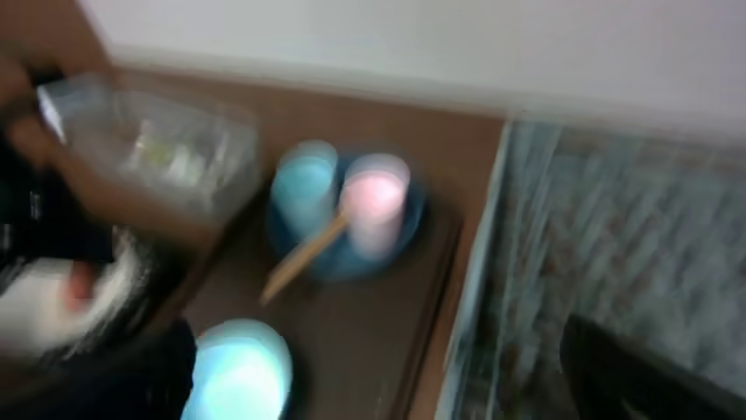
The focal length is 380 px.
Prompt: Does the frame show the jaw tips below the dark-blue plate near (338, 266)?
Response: Yes.

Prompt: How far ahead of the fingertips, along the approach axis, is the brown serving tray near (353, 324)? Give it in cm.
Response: 26.0 centimetres.

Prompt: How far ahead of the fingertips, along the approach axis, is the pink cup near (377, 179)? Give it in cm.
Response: 37.4 centimetres.

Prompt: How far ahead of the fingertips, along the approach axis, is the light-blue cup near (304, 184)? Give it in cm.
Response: 39.7 centimetres.

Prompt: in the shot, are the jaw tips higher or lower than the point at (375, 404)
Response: Higher.

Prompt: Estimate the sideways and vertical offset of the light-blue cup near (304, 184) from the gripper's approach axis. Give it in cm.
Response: 8.9 centimetres left, then 10.9 centimetres down.

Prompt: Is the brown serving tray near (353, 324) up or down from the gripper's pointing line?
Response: Down.

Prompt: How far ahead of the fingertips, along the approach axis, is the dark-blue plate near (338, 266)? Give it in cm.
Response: 33.0 centimetres.

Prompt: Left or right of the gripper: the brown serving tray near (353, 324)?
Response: Left.

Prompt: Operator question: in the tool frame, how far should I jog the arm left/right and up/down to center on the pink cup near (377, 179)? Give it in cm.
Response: 0.7 centimetres right, then 9.2 centimetres down.

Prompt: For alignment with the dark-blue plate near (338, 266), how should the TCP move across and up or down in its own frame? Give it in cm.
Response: 4.1 centimetres left, then 19.3 centimetres down.

